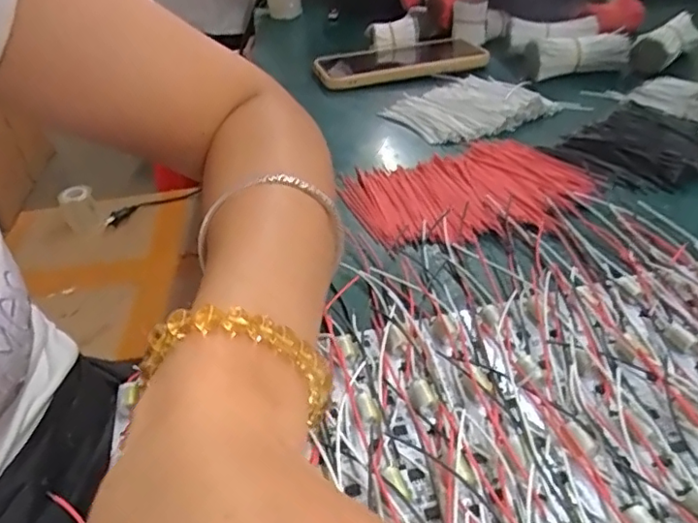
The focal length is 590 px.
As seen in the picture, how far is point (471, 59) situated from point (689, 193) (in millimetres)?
320

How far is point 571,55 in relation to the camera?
56.0 cm

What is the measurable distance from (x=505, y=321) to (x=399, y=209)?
0.388 feet

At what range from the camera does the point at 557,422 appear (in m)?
0.211

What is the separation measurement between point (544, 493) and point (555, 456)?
1.6 centimetres

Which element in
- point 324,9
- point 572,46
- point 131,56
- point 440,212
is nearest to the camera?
point 131,56

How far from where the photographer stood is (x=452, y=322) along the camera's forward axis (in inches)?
10.44

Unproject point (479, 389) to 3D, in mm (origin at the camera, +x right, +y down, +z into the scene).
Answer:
(51, 50, 230)

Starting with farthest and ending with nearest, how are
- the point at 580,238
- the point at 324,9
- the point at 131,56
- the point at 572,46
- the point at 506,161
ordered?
the point at 324,9 > the point at 572,46 > the point at 506,161 > the point at 580,238 > the point at 131,56

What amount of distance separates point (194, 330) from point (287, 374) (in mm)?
31

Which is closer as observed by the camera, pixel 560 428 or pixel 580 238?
pixel 560 428

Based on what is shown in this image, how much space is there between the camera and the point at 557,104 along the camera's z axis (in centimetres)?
48.5

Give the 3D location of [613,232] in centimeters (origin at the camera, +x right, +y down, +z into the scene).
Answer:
(13.9, -1.5, 31.2)

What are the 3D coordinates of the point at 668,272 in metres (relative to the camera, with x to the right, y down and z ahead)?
(0.147, 0.005, 0.273)

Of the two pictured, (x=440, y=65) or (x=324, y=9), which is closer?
(x=440, y=65)

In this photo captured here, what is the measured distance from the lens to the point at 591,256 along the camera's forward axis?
11.87 inches

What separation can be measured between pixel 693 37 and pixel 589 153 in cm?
30.4

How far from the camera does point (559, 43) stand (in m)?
0.568

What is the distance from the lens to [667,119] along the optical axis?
0.402 meters

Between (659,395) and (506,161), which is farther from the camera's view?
(506,161)

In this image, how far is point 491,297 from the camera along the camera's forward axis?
11.00 inches

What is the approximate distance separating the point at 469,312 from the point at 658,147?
0.652 ft

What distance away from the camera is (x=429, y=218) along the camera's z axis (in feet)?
1.137
